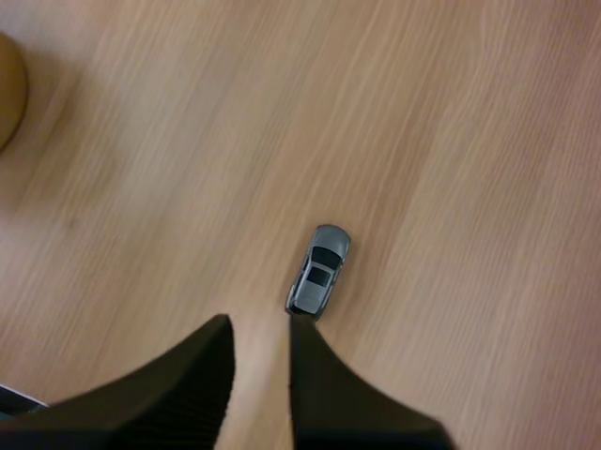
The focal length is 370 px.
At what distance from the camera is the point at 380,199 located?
26.8 centimetres

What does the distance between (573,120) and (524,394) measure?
20.5 cm

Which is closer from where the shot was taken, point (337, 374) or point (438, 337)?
point (337, 374)

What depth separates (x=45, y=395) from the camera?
0.840 feet

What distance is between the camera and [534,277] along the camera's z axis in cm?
26.1

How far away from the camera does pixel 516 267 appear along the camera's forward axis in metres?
0.26

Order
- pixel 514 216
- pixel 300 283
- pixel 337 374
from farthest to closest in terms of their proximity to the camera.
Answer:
pixel 514 216
pixel 300 283
pixel 337 374

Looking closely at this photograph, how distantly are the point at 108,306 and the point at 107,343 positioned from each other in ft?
0.09

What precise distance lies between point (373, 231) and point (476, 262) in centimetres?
7.8

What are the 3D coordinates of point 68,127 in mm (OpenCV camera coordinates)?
(-179, -78, 275)

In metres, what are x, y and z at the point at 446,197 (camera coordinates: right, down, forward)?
(0.106, -0.023, 0.267)

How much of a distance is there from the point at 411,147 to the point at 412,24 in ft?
0.32

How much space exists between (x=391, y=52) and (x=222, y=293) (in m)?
0.22

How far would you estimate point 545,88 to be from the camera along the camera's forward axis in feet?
0.90

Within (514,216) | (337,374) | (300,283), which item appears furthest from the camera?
(514,216)

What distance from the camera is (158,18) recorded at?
0.927 feet

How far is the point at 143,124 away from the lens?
0.28 meters

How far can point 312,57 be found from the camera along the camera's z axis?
0.28 m

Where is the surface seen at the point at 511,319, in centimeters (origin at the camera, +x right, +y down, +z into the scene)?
(14.9, 6.5, 25.8)

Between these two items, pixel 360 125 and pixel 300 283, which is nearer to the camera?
pixel 300 283

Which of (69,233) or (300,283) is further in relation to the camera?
(69,233)

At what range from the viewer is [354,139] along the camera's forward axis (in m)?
0.27

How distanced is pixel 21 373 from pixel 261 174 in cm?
22.4
